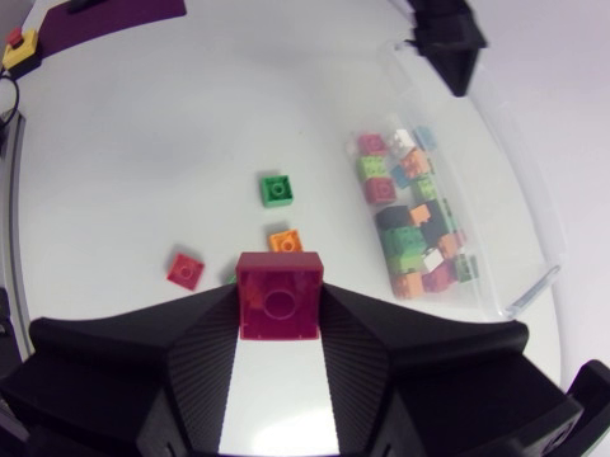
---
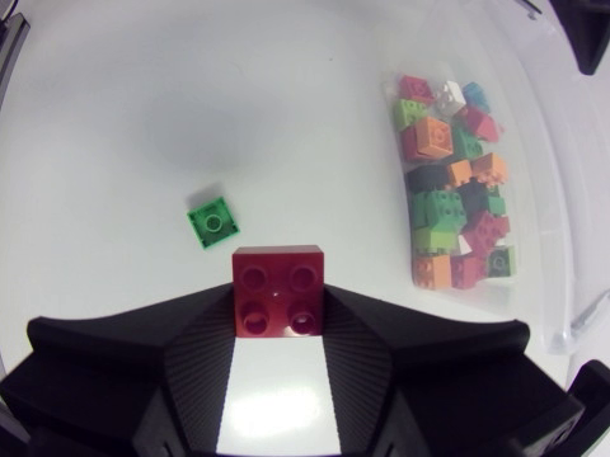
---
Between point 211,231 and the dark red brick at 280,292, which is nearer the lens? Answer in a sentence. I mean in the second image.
The dark red brick at 280,292 is closer.
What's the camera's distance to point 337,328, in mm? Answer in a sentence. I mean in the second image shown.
I'd estimate 87 mm.
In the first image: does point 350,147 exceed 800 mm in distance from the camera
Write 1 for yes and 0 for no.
0
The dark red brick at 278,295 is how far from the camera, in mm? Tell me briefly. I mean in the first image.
Looks like 107 mm.
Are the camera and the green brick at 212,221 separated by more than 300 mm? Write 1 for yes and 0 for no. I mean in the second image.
0
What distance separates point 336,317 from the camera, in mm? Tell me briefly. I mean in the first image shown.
About 85 mm.
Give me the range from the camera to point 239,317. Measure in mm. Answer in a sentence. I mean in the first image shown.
I'd say 105 mm.
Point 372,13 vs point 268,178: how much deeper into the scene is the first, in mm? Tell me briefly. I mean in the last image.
65 mm more distance.
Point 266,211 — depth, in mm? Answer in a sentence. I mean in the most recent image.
It's roughly 245 mm from the lens.
